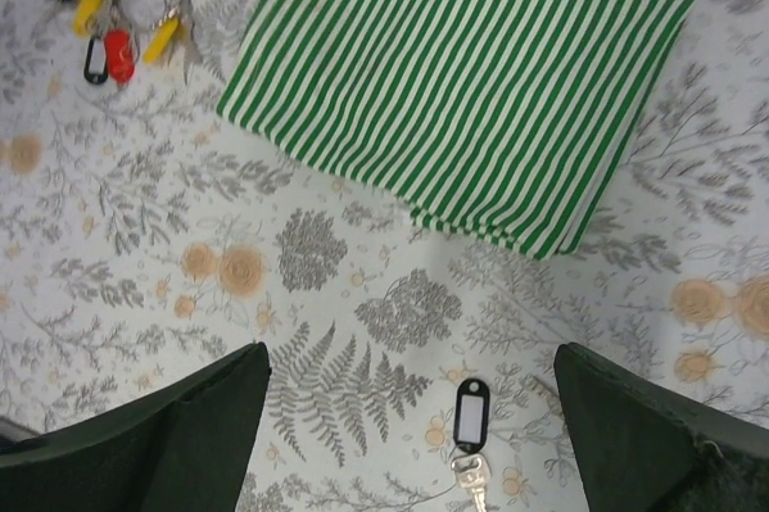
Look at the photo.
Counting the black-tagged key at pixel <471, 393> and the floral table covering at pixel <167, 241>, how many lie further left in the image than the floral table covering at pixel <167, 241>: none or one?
none

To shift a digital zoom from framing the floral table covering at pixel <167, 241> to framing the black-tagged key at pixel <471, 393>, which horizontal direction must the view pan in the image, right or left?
right

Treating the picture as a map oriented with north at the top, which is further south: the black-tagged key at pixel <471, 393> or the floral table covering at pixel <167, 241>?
the black-tagged key

